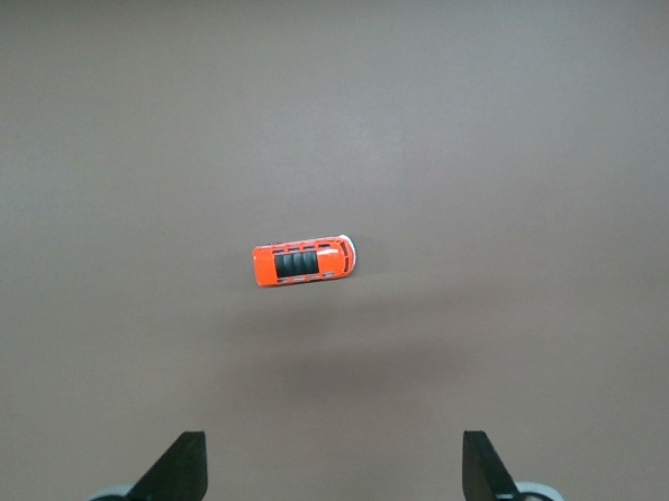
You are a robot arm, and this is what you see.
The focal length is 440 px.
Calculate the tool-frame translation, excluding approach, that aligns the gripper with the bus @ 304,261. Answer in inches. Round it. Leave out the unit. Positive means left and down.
2, -2
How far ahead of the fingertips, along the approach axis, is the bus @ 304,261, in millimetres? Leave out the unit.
351
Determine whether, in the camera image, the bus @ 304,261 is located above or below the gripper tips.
above
